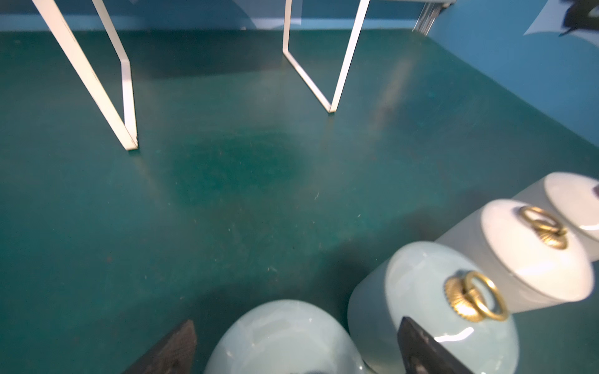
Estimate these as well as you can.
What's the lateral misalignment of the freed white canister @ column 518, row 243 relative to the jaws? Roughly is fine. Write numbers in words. one hundred forty-six millimetres to the right
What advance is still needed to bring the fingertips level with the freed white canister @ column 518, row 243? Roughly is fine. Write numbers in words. forty-nine millimetres
